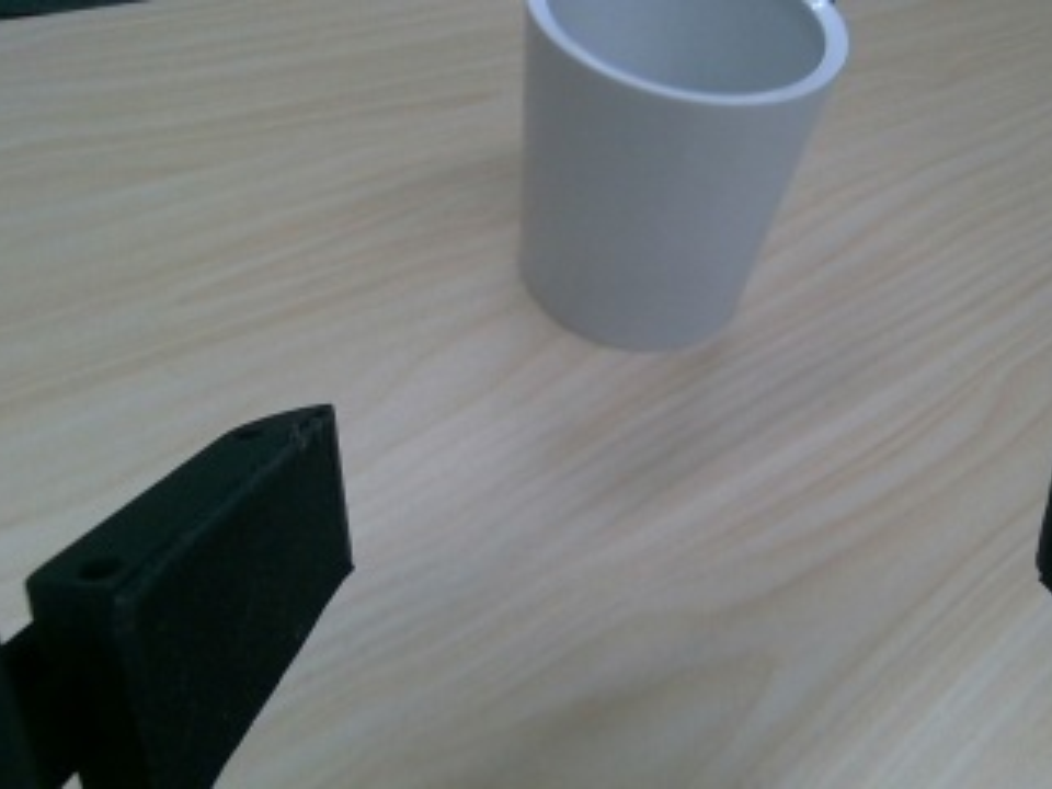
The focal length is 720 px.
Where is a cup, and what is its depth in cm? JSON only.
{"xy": [678, 169], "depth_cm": 18.8}
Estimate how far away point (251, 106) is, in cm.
28.3
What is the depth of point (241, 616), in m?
0.068
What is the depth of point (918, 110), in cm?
35.2
